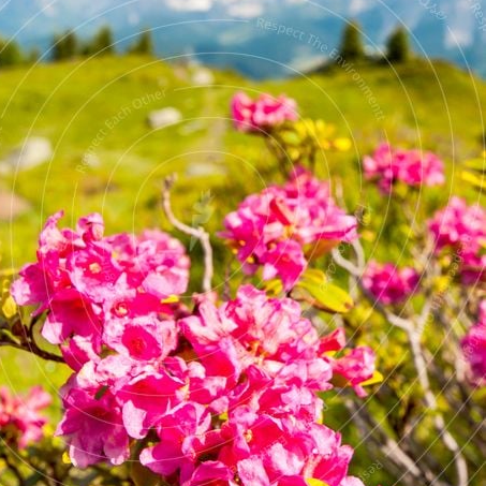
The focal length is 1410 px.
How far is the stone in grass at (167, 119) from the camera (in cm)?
648.0
